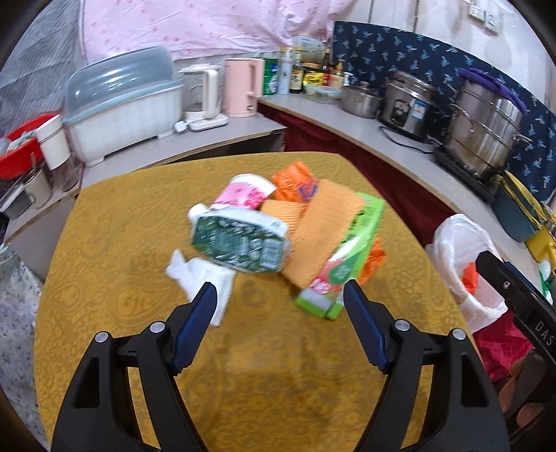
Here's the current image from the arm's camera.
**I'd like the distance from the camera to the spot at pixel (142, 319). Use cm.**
The spot at pixel (142, 319) sits about 20.1 cm away.

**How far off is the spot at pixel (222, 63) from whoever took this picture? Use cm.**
That's 71.0 cm.

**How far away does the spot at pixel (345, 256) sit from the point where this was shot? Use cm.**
It's 24.1 cm away.

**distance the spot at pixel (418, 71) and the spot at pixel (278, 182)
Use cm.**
They're about 100.0 cm apart.

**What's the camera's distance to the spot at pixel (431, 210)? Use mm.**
The camera is 524 mm from the spot at pixel (431, 210).

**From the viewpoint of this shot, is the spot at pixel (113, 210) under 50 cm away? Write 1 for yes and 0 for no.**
1

